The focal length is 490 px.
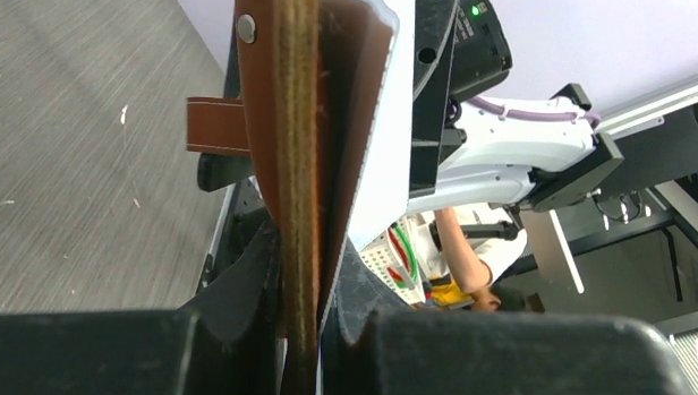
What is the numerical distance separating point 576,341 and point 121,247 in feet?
1.26

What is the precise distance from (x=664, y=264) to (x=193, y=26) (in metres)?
5.41

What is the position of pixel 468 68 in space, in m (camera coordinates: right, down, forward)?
(0.074, -0.081, 0.307)

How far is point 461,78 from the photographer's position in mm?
313

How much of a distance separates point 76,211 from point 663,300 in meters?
5.42

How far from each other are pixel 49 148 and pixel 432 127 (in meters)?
0.27

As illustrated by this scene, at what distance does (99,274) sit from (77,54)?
0.648 feet

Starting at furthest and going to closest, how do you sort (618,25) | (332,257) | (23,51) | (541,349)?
1. (618,25)
2. (23,51)
3. (332,257)
4. (541,349)

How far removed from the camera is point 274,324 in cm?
8.7

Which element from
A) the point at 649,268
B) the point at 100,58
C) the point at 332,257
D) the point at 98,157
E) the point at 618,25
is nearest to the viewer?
the point at 332,257

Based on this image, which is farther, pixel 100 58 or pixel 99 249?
pixel 100 58

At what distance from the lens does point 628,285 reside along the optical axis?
4935 mm

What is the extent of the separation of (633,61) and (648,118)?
0.11 meters

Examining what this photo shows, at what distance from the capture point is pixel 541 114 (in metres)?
0.46

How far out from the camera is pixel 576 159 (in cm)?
49.6

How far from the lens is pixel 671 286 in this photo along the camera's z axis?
4.78 meters

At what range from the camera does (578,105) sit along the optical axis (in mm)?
494

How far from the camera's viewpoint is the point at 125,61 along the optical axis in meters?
0.46

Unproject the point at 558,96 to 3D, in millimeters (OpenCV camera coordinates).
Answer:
(209, -102, 504)

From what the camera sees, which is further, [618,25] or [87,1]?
[618,25]

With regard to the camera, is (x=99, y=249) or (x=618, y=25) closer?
(x=99, y=249)

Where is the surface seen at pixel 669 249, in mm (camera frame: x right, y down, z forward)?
(3060, 493, 4968)

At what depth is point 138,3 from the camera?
20.97 inches
